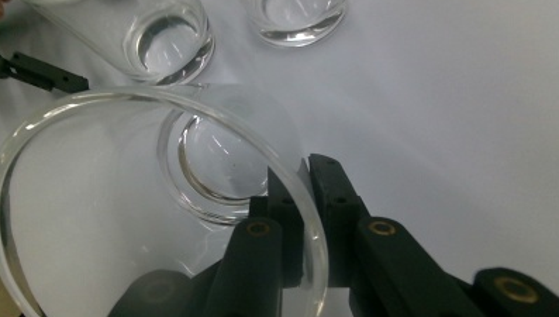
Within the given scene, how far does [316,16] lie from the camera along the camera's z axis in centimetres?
18.7

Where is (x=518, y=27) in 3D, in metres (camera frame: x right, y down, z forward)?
(0.130, -0.071, 0.168)

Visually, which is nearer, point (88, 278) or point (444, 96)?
point (88, 278)

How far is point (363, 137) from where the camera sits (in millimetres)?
166

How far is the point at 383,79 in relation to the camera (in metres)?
0.17

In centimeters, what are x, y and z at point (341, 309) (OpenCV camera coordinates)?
(2.8, 6.8, 13.8)

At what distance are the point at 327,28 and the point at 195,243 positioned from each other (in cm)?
14.6

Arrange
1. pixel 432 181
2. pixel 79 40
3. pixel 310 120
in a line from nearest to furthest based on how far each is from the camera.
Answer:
pixel 432 181, pixel 310 120, pixel 79 40

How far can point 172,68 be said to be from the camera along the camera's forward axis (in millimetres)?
203

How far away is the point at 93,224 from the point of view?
0.446 ft

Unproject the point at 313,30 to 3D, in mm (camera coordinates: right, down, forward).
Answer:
(21, -79, 189)

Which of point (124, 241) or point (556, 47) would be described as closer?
point (124, 241)

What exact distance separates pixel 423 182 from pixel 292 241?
103mm

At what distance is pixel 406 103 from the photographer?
0.17 m

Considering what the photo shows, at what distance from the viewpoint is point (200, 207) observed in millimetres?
152

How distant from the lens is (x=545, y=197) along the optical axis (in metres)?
0.14

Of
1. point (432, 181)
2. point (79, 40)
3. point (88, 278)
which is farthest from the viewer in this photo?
point (79, 40)

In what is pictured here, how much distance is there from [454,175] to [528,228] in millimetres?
38

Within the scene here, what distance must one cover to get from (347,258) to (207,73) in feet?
0.52

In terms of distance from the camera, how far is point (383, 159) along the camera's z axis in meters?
0.16

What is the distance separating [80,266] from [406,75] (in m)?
0.19

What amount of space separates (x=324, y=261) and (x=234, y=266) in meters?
0.03
